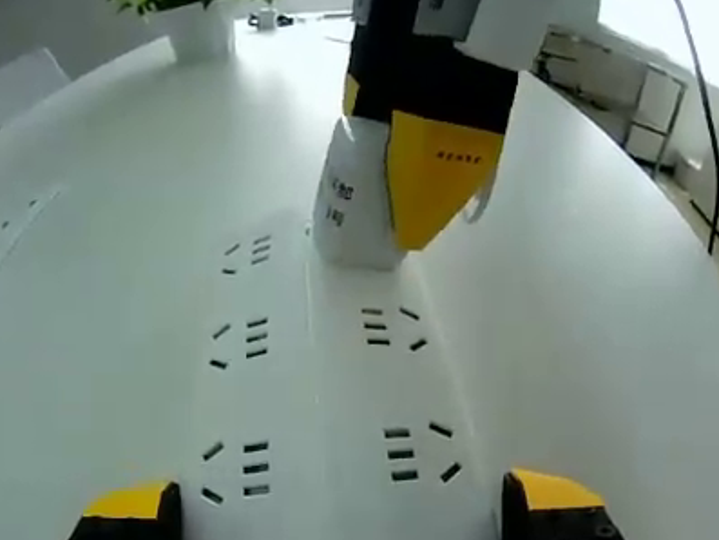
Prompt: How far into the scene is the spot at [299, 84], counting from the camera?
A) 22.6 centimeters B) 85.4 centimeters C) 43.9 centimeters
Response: C

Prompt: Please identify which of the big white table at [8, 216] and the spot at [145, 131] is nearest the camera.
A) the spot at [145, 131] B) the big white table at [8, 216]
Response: B

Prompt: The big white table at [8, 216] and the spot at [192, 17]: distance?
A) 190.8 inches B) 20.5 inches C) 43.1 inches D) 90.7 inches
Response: B

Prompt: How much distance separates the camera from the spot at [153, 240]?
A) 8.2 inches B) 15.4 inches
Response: A

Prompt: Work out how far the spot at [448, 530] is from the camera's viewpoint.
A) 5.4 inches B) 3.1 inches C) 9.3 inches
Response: B

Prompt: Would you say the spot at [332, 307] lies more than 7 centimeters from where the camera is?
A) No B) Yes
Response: B

